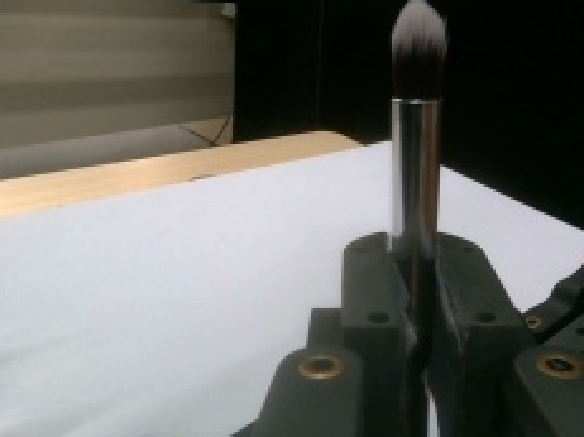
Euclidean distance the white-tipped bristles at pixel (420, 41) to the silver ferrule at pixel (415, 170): 19 millimeters
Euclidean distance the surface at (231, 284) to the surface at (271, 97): 1216 millimeters
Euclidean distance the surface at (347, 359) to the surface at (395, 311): 12 millimeters
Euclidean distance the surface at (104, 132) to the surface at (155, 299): 1465 millimeters
